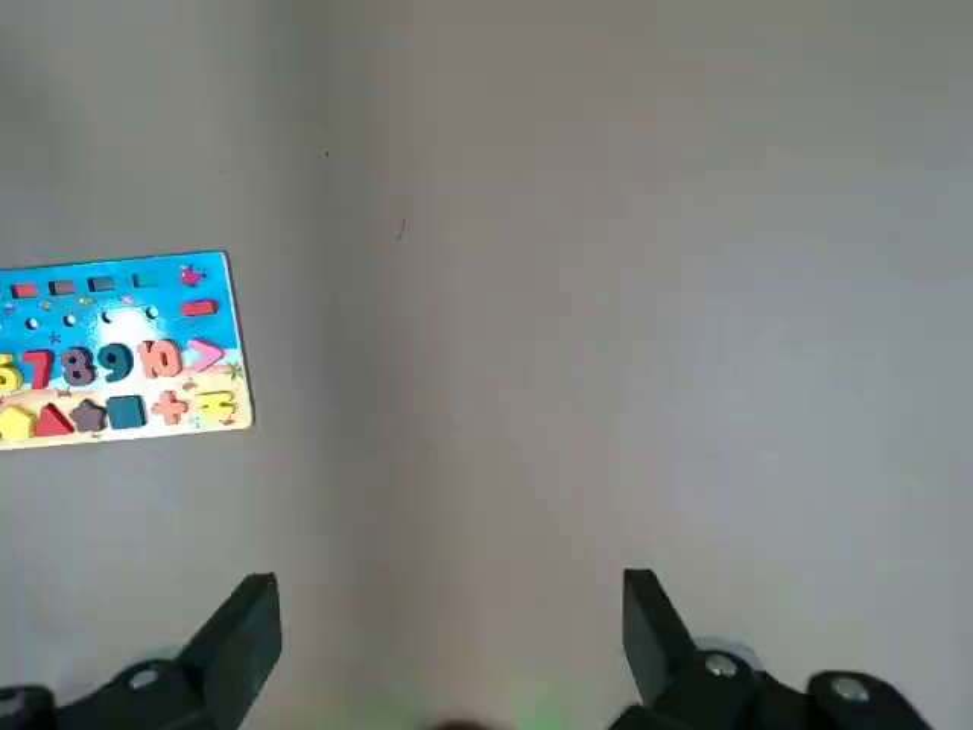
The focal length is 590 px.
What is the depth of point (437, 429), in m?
0.603
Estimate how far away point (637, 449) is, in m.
0.604
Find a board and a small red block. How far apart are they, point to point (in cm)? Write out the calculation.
Board: at (123, 349), depth ≈ 58.7 cm
Small red block: at (201, 307), depth ≈ 57.9 cm
Gap in the image plane ≈ 9.2 cm
Depth gap = 58.7 - 57.9 = 0.8 cm
Total distance = √(gap in the image plane² + depth gap²) = √(9.2² + 0.8²) = 9.2 cm
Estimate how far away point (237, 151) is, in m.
0.555
